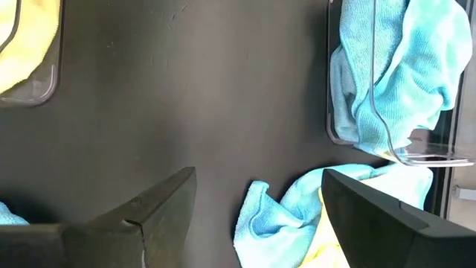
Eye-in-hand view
if the hand moves 0.3 m straight ahead, does it still fall short of the bright yellow microfiber towel @ x=22, y=55
Answer yes or no. No
Which way, and how far, should the hand shift sideways to be centered on the bright yellow microfiber towel @ x=22, y=55, in m? Round it. Left: 0.20 m
Report the bright yellow microfiber towel @ x=22, y=55's offset above or below the gripper's aim line in the gripper's frame. Give it in m. Round it. Up: 0.05 m
